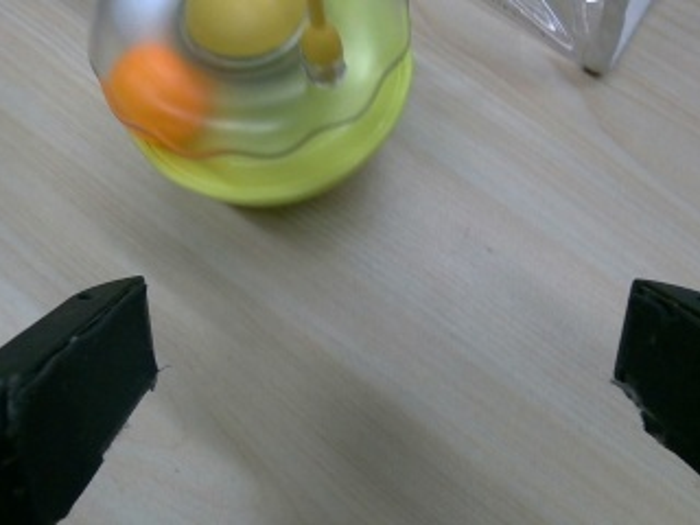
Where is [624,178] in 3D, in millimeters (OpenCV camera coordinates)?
(104, -32, 182)

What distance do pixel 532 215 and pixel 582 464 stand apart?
3.35 inches

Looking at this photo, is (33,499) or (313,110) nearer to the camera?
(33,499)

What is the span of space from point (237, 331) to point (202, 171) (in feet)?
0.176

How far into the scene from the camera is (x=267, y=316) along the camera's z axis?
157mm

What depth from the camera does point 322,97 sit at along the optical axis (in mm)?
130

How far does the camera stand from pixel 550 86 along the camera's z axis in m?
0.191

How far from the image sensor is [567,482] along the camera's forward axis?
150mm

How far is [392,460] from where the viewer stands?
14.8cm

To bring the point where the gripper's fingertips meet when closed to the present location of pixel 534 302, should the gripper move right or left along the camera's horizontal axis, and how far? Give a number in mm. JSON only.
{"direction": "right", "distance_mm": 57}

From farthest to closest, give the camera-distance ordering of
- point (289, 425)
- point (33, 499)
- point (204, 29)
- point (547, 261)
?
1. point (547, 261)
2. point (289, 425)
3. point (204, 29)
4. point (33, 499)

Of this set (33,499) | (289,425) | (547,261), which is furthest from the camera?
(547,261)

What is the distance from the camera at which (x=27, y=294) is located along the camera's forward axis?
15.3 centimetres

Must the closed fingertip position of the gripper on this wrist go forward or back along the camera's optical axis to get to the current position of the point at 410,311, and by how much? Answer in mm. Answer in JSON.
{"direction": "forward", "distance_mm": 48}

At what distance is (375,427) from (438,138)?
4.18 inches

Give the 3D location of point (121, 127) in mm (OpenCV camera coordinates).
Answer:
(-83, -49, 171)

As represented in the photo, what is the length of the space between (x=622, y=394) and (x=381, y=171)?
11.1 centimetres

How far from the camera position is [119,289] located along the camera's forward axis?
8.1 centimetres

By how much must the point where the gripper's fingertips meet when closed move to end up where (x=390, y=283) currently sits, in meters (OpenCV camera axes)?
(0.007, 0.001, 0.050)

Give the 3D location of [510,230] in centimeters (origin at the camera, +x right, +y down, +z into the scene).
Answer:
(5.8, -1.1, 17.2)

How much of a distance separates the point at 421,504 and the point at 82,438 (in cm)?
10.9

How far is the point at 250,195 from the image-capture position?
0.436ft

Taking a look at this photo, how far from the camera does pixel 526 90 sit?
0.189 metres

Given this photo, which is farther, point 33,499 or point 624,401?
point 624,401

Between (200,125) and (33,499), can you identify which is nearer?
(33,499)

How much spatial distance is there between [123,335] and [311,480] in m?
0.089

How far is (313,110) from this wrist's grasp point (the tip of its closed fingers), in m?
0.054
